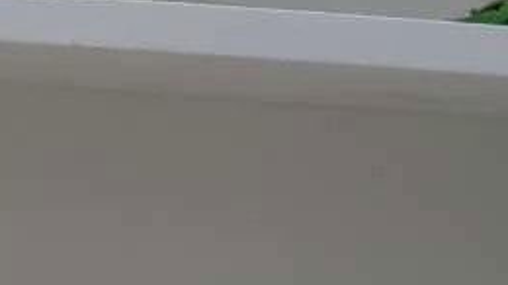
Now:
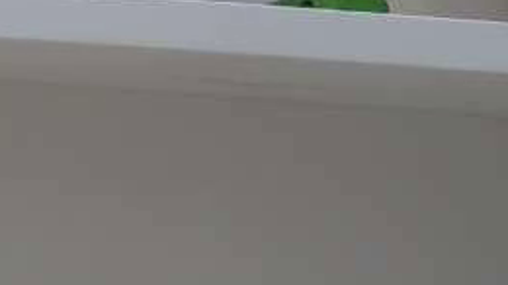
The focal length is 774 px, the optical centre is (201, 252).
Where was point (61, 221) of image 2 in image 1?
[192, 232]
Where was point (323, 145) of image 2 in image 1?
[455, 156]
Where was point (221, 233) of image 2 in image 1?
[352, 243]
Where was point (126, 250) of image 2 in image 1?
[256, 261]
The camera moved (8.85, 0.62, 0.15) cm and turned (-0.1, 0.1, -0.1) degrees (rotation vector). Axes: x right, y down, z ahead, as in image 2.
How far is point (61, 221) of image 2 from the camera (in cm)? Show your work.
Same point in image 1: (192, 232)
Lens distortion: small
With the camera's turn undone = (192, 232) rotated by (0.1, -0.1, 0.1) degrees = (191, 231)
Shift in x = 191 − 61 = 130 px
Pixels from centre = 191 − 201 = -10 px
Depth = (focal length × move right − pixels from centre × move ahead) ÷ shift = (774 × 8.85 − (-10) × 0.15) ÷ 130 = (6849.9 − (-1.5)) ÷ 130 = 6851.4 ÷ 130 = 52.7 cm
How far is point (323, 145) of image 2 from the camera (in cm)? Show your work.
Same point in image 1: (455, 156)
Lens distortion: small
With the camera's turn undone = (455, 156) rotated by (0.1, -0.1, 0.1) degrees = (454, 155)
Shift in x = 454 − 323 = 131 px
Pixels from centre = 454 − 201 = 253 px
Depth = (focal length × move right − pixels from centre × move ahead) ÷ shift = (774 × 8.85 − 253 × 0.15) ÷ 131 = (6849.9 − 37.95) ÷ 131 = 6811.95 ÷ 131 = 52.0 cm
